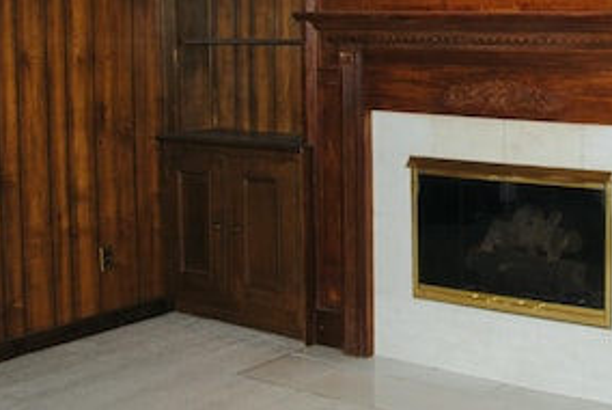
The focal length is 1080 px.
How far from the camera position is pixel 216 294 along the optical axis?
5381mm

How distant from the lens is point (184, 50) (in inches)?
219

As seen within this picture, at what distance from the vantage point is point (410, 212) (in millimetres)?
4599

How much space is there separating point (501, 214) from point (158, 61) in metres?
2.06

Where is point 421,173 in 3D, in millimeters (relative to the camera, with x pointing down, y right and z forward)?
(-130, 484, 4530)

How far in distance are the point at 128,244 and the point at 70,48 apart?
100 centimetres

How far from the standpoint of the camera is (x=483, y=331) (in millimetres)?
4427

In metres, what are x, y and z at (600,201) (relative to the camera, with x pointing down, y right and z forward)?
(-0.01, 1.11, 4.00)

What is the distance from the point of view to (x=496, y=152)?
4275 millimetres

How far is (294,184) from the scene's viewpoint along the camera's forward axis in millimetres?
4948

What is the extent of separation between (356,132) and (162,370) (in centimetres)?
129

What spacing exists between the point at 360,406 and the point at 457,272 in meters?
0.70

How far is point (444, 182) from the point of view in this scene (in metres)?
4.46

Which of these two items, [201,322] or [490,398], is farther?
[201,322]

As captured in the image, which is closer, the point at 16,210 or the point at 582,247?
the point at 582,247

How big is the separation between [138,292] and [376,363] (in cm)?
140

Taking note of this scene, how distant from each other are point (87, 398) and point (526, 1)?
7.56 ft

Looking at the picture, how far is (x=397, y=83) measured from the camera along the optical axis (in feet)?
14.9

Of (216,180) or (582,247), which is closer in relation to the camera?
(582,247)

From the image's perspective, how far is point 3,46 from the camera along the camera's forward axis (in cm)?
480

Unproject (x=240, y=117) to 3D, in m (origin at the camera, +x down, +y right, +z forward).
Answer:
(-0.45, -0.34, 5.64)
